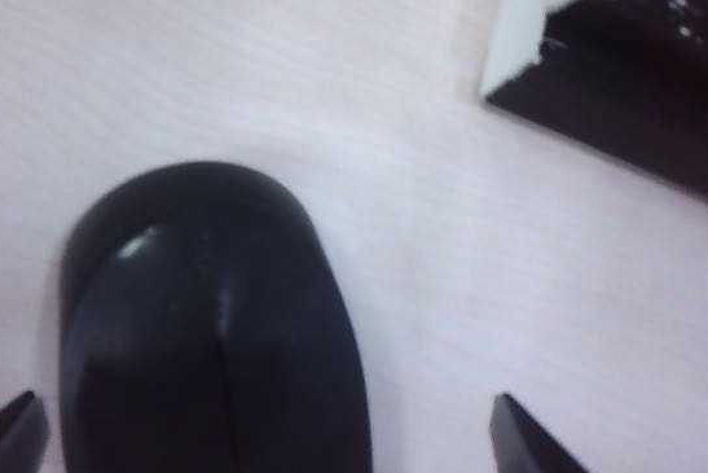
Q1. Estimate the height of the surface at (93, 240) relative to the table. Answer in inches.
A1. 0.7 in

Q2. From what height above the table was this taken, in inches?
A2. 5.9 in

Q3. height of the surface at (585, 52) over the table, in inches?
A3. 1.2 in

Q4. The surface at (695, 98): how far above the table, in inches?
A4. 1.3 in

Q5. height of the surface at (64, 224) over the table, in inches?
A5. 0.0 in

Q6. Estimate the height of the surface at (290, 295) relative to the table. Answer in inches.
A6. 1.0 in

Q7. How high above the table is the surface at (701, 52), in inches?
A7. 1.8 in

